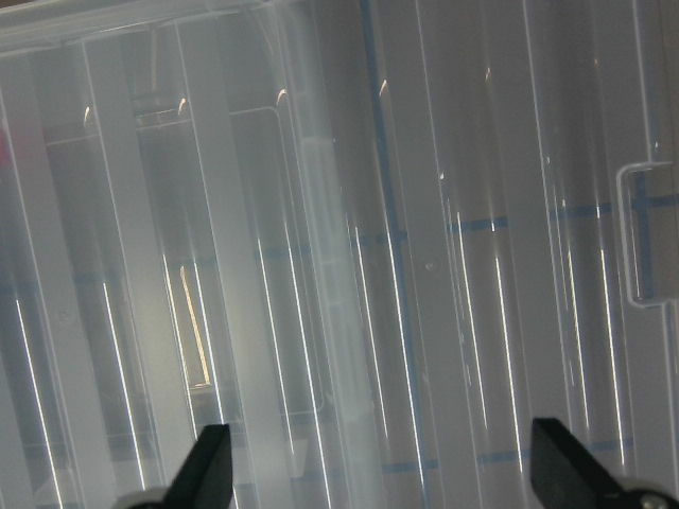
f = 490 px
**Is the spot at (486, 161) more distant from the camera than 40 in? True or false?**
False

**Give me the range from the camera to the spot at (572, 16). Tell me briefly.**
Estimated at 17.7 in.

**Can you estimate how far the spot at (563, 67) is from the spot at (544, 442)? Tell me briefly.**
Straight line: 16.5 in.

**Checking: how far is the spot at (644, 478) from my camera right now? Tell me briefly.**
19.5 in or so.

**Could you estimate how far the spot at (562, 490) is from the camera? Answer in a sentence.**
I'd say 4.9 in.

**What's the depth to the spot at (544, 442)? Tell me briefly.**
Maybe 5.3 in.

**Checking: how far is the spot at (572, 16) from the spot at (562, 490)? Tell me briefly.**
About 17.9 in apart.

